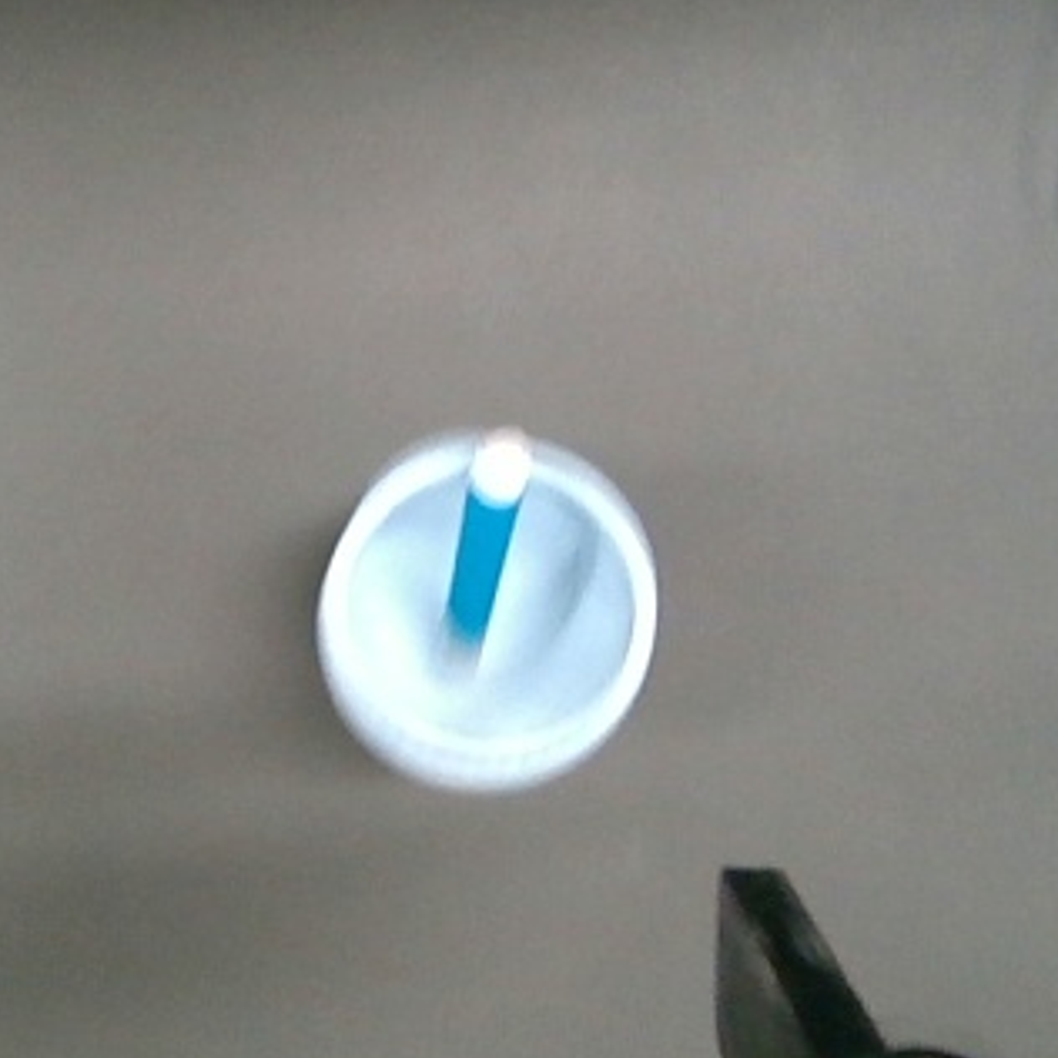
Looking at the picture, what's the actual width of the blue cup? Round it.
10 cm
